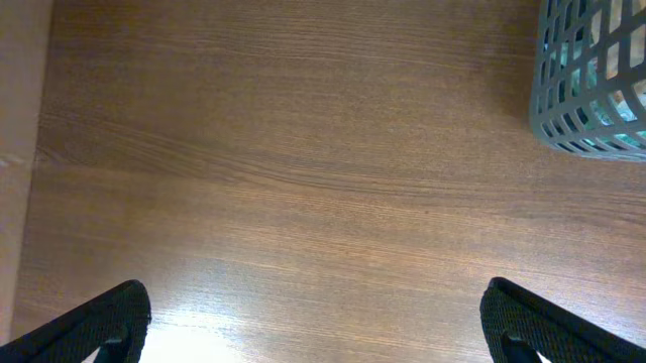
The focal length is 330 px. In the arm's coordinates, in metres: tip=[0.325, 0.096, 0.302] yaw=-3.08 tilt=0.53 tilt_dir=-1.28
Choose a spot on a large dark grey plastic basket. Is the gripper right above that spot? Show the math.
Large dark grey plastic basket: at (588, 89)
Where the gripper would land: (357, 224)
Gap right in the picture ≈ 0.177 m
Gap up in the picture ≈ 0.114 m
Picture right, in the arm's axes = (cos(yaw), sin(yaw)) = (cos(-3.08), sin(-3.08)) = (-0.998, -0.062)
Picture up, in the arm's axes = (-sin(yaw), cos(yaw)) = (0.062, -0.998)
Move = gap right * picture right + gap up * picture up = 0.177 * (-0.998, -0.062) + 0.114 * (0.062, -0.998) = (-0.170, -0.125) m
New position = tip + move = (0.325, 0.096) + (-0.170, -0.125) = (0.155, -0.029) m
Length of the move = sqrt((-0.170)^2 + (-0.125)^2) = 0.211 m
Lined up (within 0.02 m)? 0.211 >= 0.02, so no
